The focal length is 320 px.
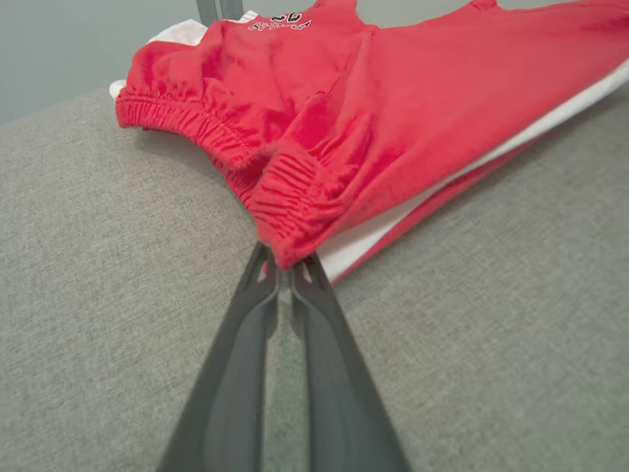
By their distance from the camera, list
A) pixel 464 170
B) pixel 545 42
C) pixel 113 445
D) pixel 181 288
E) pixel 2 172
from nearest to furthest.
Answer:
pixel 113 445, pixel 181 288, pixel 464 170, pixel 2 172, pixel 545 42

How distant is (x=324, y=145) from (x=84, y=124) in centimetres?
19.5

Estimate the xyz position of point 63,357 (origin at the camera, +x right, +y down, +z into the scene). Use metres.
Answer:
(-0.110, 0.054, 0.128)

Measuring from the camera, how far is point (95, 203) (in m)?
0.173

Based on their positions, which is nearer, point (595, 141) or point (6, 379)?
point (6, 379)

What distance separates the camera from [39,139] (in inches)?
8.39

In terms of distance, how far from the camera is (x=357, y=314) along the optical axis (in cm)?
14.4

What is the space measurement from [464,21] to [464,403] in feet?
0.941

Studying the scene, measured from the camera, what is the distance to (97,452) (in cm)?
11.2

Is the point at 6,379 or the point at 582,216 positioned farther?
the point at 582,216

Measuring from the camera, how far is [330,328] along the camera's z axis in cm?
7.4

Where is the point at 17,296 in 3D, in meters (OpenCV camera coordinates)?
(-0.149, 0.031, 0.141)

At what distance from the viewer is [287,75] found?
0.214 meters

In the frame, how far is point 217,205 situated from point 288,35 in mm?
171

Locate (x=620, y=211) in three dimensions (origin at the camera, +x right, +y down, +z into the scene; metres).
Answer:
(0.159, -0.013, 0.180)

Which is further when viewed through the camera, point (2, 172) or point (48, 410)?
point (2, 172)

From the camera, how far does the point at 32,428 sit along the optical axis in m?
0.113

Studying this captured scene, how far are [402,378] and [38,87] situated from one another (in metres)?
0.643

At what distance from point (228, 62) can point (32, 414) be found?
22.7cm

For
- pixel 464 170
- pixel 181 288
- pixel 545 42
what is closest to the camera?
pixel 181 288

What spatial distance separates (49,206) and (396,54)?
0.255 meters

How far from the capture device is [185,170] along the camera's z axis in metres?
0.186

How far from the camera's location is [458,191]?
0.565ft
